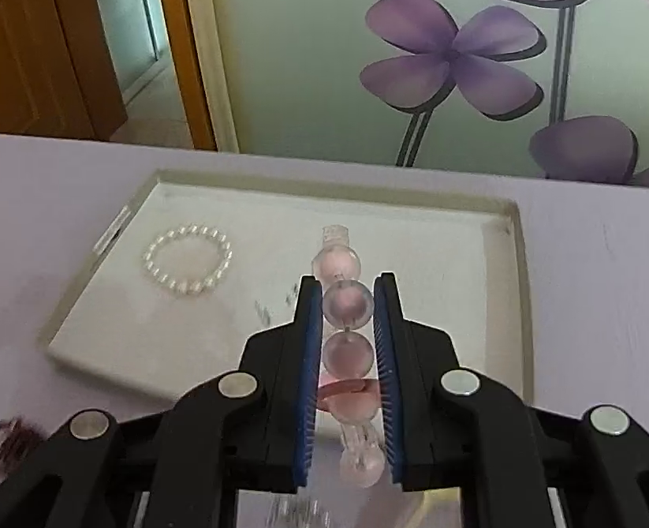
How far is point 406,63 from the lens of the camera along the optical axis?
2.189ft

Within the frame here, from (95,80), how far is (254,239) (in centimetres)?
173.2

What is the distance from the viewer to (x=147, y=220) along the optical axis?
0.379 metres

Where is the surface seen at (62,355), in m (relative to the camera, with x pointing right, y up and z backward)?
(-0.167, -0.066, -0.279)

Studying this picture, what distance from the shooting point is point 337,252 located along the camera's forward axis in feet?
0.440

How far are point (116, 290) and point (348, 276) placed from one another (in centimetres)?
26.0

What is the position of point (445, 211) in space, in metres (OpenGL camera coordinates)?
(0.091, 0.038, -0.355)

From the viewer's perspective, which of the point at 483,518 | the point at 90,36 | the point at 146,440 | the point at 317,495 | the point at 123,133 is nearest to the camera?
the point at 483,518

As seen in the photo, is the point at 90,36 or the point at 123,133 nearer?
the point at 90,36

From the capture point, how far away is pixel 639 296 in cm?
29.5

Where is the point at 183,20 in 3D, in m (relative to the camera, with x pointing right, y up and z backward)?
(-0.228, 0.370, -0.669)

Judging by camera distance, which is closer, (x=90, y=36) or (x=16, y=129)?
(x=16, y=129)

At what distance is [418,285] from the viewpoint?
323 mm

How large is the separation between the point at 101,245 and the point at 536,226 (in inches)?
13.03

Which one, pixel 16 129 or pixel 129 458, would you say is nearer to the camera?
pixel 129 458

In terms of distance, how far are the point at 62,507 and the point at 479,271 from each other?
0.308 m

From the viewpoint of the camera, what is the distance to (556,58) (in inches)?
23.57

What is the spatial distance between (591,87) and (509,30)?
0.160 m

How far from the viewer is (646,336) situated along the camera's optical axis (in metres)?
0.273

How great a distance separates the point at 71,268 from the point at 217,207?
0.133m

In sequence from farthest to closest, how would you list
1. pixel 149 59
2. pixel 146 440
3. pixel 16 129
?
pixel 149 59
pixel 16 129
pixel 146 440

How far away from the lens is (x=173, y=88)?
2.202 m

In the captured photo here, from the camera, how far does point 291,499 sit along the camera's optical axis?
236 millimetres
